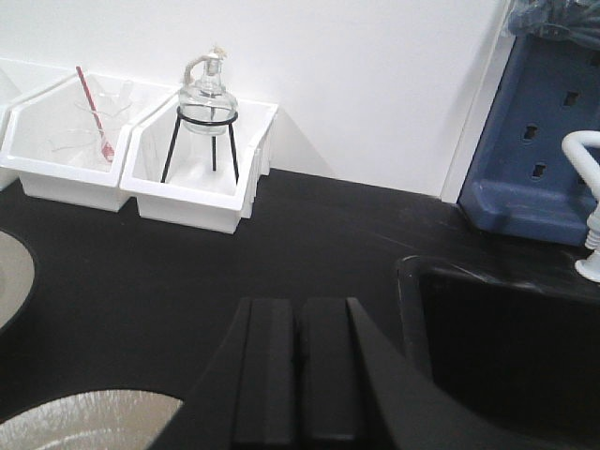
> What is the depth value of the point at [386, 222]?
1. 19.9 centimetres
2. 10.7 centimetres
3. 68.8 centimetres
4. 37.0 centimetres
3. 68.8 centimetres
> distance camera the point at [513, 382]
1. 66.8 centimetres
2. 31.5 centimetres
1. 66.8 centimetres
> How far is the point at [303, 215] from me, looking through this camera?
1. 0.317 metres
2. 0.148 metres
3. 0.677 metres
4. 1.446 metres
3. 0.677 metres
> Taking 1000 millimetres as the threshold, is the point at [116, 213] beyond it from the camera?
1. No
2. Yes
1. No
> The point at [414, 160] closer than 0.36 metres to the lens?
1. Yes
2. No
2. No
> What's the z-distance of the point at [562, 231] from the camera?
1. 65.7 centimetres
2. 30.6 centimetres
1. 65.7 centimetres
